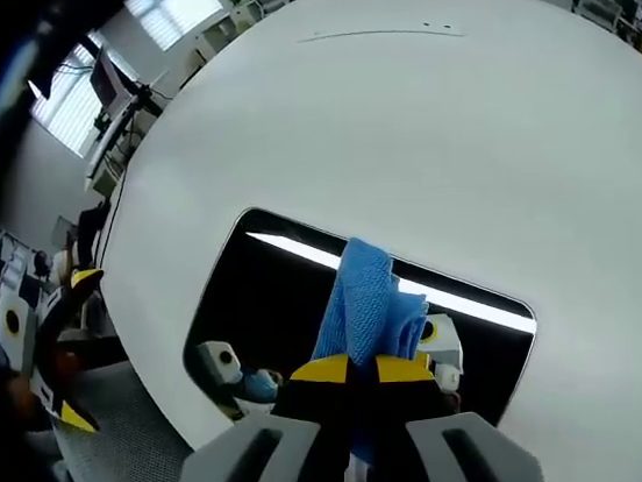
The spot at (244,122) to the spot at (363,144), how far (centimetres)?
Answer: That's roughly 17.8 centimetres.
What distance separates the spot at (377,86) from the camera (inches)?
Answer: Close to 8.6 inches.
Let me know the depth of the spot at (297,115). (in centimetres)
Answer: Roughly 24.3 centimetres from the viewpoint.
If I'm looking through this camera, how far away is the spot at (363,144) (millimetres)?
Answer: Maybe 192 millimetres.
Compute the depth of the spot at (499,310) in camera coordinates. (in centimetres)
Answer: Close to 10.6 centimetres.
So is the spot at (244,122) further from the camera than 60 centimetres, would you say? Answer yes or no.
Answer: No
